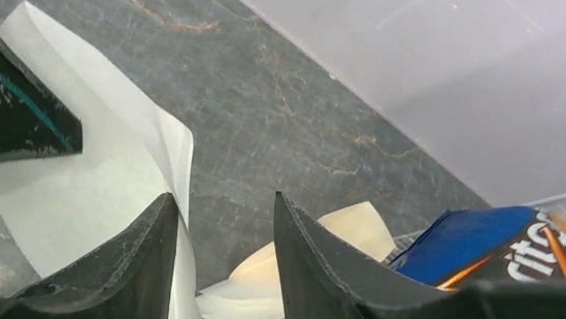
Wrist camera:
<question>What forward distance along the approach axis separates the fingertips from the paper seen at (x=70, y=199)?</question>
<answer>15 mm.</answer>
<question>Does the end effector have to travel left to line up with the paper seen at (x=70, y=199)? (Y/N)</question>
<answer>Y.</answer>
<question>Left of the end effector or right of it, where's the blue chip bag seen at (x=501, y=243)?</question>
<answer>Right.</answer>
<question>Tool tip moves 52 mm along its heading. Still short of the blue chip bag afterwards? (Y/N)</question>
<answer>Y.</answer>
